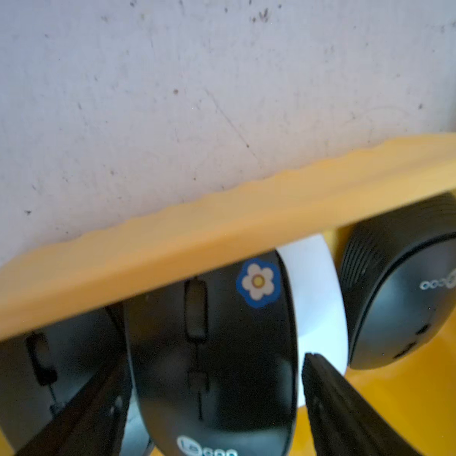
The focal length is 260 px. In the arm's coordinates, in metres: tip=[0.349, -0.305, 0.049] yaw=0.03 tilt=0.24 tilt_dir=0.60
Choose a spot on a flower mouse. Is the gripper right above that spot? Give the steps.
Flower mouse: at (211, 387)
Spot straight below the gripper: (215, 368)
Offset right in the image ≈ -0.004 m
Offset up in the image ≈ 0.006 m (measured parallel to the ground, though from here the point appears below the landing spot)
Image right, in the arm's axes = (cos(yaw), sin(yaw)) = (cos(0.03), sin(0.03)) = (1.000, 0.030)
Image up, in the arm's axes = (-sin(yaw), cos(yaw)) = (-0.030, 1.000)
Move = offset right * image right + offset up * image up = -0.004 * (1.000, 0.030) + 0.006 * (-0.030, 1.000) = (-0.004, 0.006) m
New position = tip + move = (0.349, -0.305) + (-0.004, 0.006) = (0.345, -0.299) m
Length of the move = sqrt((-0.004)^2 + 0.006^2) = 0.007 m
Lined up (within 0.02 m)? 0.007 < 0.02, so yes
